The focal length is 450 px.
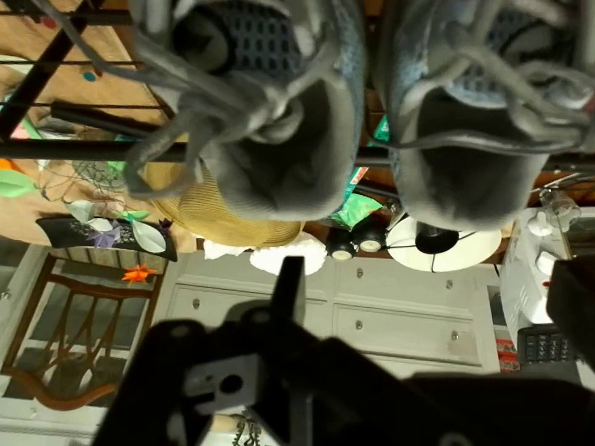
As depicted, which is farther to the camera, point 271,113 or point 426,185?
point 426,185

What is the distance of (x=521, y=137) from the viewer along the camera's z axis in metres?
0.147

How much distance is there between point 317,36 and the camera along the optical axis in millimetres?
122

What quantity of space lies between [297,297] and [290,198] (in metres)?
0.050

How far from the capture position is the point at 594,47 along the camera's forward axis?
119 mm

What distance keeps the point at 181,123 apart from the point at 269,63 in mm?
32

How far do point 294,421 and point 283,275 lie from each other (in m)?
0.050

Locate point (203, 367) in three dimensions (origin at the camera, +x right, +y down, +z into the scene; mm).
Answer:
(-21, 33, 107)

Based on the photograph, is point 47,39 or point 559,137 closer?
point 559,137

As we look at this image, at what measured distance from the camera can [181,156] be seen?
0.316m

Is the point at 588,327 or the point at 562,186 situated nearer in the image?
the point at 588,327

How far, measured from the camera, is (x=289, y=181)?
0.170 meters

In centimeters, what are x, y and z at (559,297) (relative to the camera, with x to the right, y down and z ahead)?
(8.7, 2.5, 14.4)

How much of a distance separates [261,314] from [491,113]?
10.2 cm

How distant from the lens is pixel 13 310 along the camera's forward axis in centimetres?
189.9

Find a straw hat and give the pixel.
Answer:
(222, 213)

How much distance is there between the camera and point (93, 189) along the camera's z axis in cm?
79.6

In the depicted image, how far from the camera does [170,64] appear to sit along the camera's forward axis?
129mm
